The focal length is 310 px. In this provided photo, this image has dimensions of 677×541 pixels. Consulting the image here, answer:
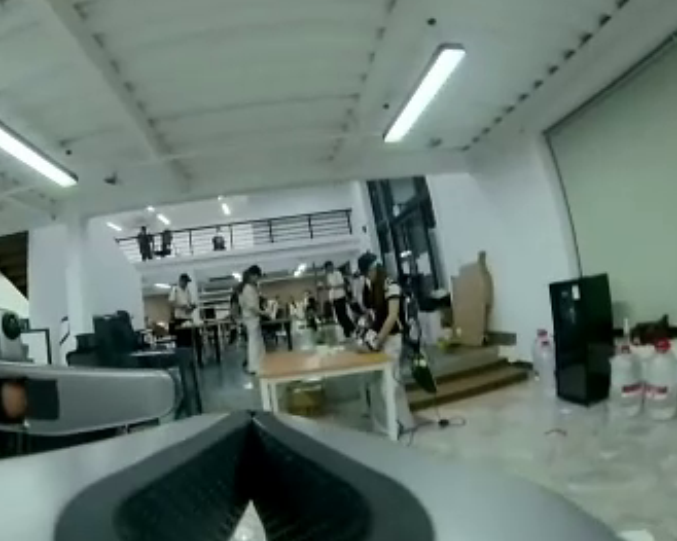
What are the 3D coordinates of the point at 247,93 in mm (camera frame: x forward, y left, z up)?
(2259, 689, 1467)

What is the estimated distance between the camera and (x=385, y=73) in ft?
7.58

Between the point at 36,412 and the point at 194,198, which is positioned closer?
the point at 36,412

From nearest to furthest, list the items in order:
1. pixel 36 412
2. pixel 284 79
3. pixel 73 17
pixel 36 412 → pixel 73 17 → pixel 284 79

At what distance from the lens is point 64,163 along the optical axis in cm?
232.7

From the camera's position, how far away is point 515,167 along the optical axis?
369.2cm

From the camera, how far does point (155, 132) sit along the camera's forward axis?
2.38 metres

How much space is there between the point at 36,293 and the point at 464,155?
6.54 meters

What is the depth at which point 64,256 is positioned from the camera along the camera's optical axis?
3311 millimetres

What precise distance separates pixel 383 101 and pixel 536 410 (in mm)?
3132

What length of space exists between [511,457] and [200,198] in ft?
13.37

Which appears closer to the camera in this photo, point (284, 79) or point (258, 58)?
point (258, 58)

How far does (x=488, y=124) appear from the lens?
364.5 centimetres

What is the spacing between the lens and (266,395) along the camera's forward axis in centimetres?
226.6

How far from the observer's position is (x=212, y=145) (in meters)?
2.90

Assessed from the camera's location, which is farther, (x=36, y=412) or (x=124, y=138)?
(x=124, y=138)

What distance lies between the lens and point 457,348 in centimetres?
457.2

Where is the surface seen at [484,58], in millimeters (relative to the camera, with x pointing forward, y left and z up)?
(2362, -1344, 1780)

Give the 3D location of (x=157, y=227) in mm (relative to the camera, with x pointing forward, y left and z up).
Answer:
(4882, 3206, 780)

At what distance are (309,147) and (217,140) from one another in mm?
1108

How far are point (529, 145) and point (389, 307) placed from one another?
2.66 m

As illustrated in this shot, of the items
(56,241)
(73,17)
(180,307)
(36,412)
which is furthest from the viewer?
(180,307)

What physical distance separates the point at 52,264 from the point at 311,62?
4.29 m
